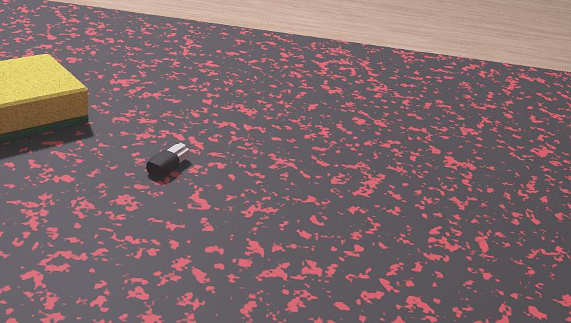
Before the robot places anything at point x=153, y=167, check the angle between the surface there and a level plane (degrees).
89
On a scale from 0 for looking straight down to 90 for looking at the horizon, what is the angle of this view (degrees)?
59
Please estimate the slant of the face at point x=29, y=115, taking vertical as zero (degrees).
0
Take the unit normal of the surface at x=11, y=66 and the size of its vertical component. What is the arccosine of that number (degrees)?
0
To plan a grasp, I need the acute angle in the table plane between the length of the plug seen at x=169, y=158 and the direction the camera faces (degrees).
24
